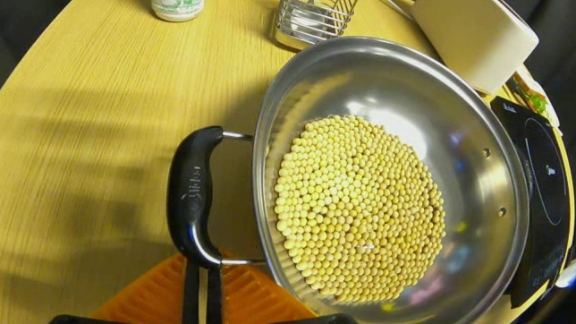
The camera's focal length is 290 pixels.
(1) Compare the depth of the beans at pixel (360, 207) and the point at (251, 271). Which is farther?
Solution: the beans at pixel (360, 207)
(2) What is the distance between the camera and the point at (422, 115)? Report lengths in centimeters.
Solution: approx. 28.1 centimeters
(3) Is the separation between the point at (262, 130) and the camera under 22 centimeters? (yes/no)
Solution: yes
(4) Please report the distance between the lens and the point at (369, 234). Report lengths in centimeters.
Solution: approx. 23.1 centimeters
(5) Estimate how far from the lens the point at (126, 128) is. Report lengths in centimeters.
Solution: approx. 19.7 centimeters
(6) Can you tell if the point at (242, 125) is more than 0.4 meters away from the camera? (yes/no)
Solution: no
